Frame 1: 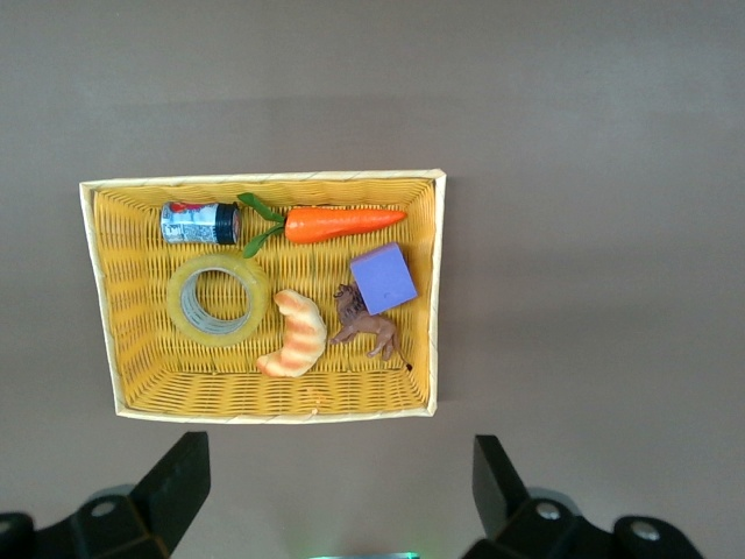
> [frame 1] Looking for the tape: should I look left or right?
left
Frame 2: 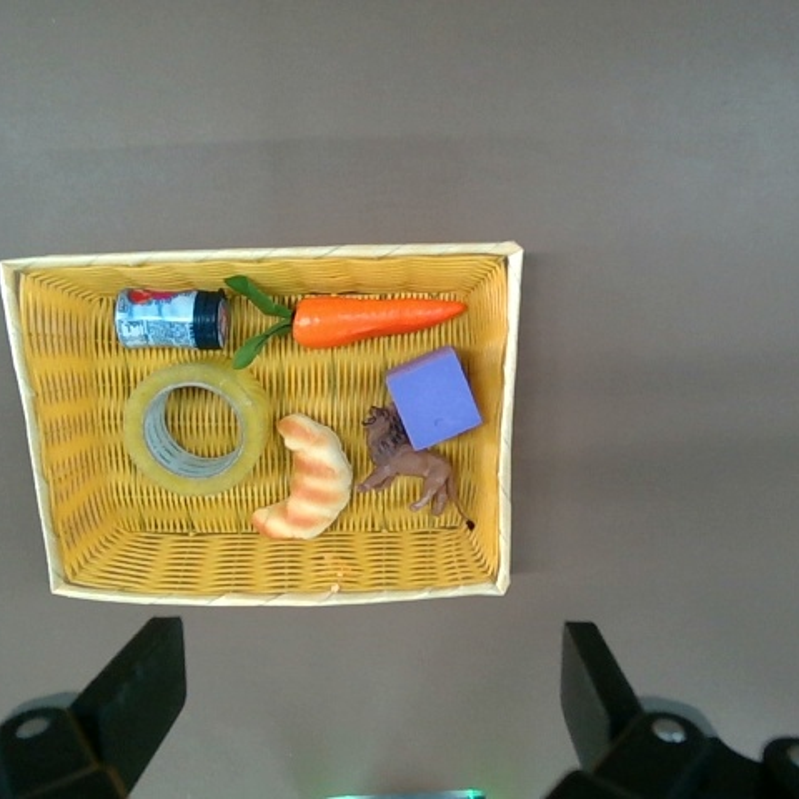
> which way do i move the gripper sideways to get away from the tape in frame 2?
right
